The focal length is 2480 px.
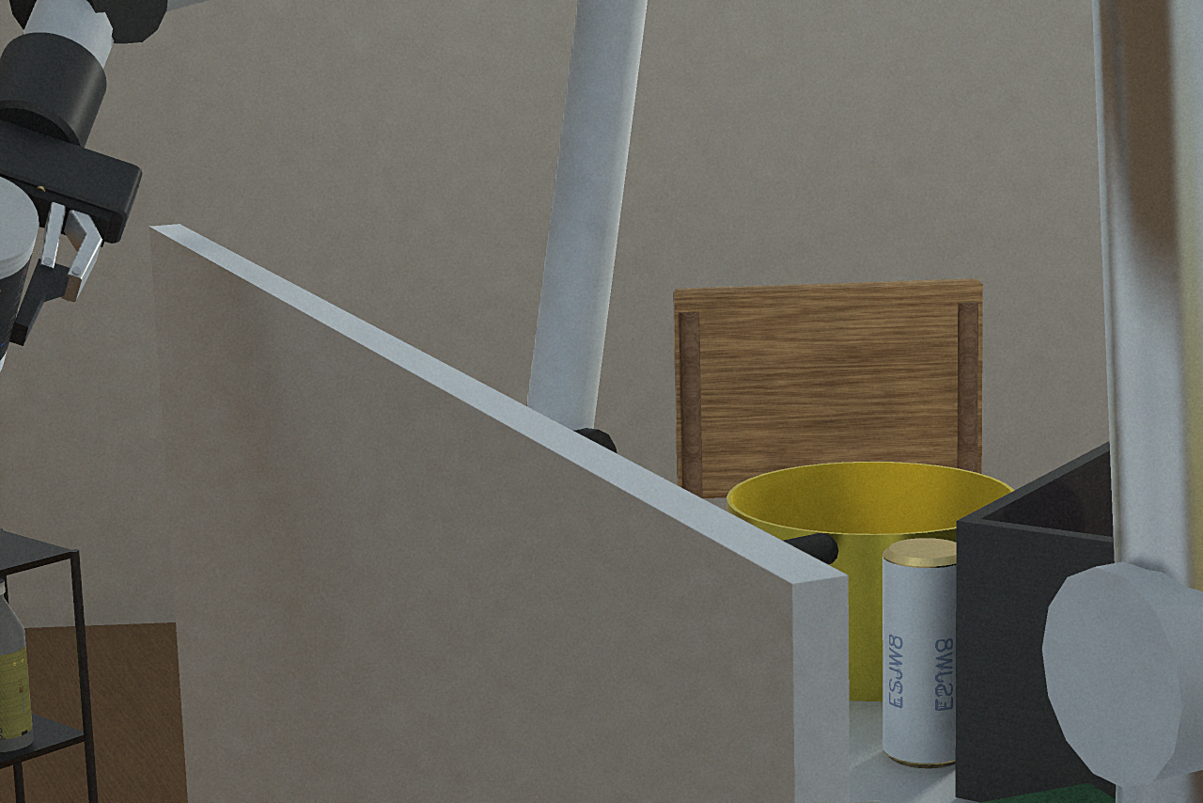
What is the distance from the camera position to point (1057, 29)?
4.618m

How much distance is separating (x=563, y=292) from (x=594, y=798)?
73.2 centimetres

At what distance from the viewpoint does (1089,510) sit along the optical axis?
1.573 meters

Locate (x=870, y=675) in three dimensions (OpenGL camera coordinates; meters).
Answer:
(0.178, -0.181, -1.637)

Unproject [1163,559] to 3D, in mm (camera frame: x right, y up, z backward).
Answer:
(253, -71, -1116)

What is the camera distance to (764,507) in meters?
1.780

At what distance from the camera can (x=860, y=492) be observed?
180.9 cm

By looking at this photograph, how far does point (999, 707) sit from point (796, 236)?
328.0 centimetres

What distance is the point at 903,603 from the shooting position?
1499mm

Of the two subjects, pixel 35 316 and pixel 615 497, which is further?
pixel 35 316

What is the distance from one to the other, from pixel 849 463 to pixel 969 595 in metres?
0.373

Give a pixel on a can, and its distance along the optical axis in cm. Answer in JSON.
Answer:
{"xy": [919, 653], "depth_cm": 150.1}

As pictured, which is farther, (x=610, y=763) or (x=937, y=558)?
(x=937, y=558)

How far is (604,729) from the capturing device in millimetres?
949

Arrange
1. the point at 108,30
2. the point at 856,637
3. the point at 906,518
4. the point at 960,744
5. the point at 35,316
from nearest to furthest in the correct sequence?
1. the point at 35,316
2. the point at 108,30
3. the point at 960,744
4. the point at 856,637
5. the point at 906,518

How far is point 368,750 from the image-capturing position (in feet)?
4.129

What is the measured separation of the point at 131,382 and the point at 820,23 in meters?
1.463

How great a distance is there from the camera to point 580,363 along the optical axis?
1.663 m
